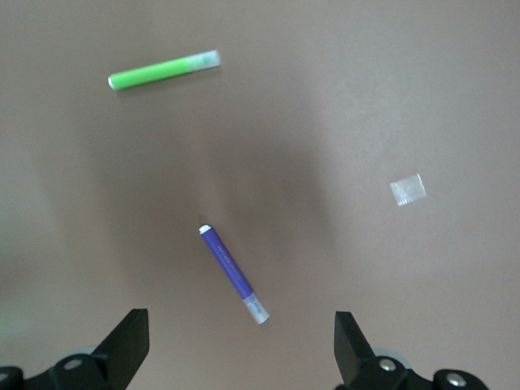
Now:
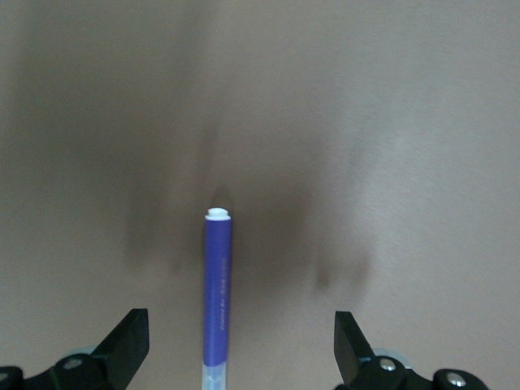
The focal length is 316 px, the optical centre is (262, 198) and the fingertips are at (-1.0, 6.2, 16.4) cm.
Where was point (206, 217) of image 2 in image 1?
[200, 233]
